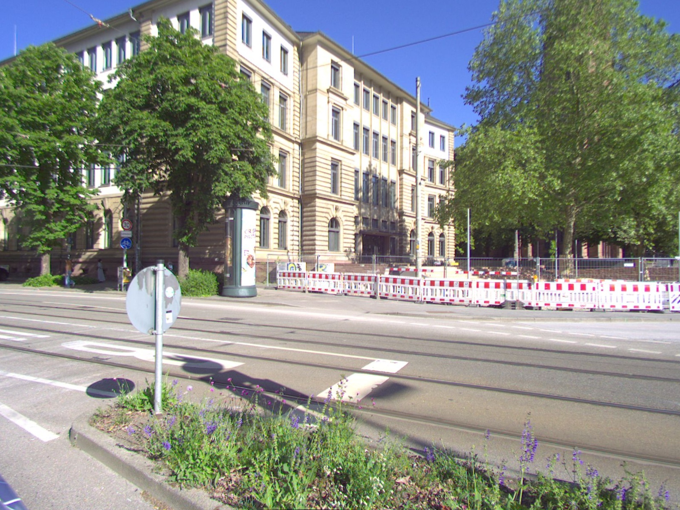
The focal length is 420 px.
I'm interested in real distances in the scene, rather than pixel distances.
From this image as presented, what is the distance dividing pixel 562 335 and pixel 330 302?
32.9 ft

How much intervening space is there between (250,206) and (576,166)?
22724 millimetres

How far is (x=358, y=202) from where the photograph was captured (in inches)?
1576

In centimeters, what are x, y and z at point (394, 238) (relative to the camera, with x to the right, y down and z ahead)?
(576, -177, 4571)

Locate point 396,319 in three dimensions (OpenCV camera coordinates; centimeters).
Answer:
(166, 187, 1279)

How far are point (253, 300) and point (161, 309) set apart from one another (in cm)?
474

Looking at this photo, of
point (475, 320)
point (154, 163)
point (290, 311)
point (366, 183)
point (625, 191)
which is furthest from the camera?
point (366, 183)

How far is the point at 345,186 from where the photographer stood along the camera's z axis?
37129mm

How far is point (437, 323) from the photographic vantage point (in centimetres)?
1185

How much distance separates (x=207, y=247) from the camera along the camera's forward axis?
26.9 metres

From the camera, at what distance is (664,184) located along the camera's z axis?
1053 inches

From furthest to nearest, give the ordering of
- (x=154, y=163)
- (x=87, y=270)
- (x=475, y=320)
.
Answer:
(x=87, y=270) → (x=154, y=163) → (x=475, y=320)

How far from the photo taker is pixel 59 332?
9.10 meters

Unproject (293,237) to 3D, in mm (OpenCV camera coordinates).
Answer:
(-3810, -1359, 34027)

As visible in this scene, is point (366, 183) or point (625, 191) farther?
point (366, 183)

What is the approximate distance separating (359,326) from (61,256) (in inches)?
1298

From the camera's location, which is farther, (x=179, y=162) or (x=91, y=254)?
(x=91, y=254)

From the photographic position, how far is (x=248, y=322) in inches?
432

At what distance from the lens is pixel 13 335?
330 inches

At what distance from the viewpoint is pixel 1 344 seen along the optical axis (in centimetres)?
743

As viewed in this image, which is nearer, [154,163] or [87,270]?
[154,163]

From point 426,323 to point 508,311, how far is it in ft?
17.5

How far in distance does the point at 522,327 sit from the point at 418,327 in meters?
2.90
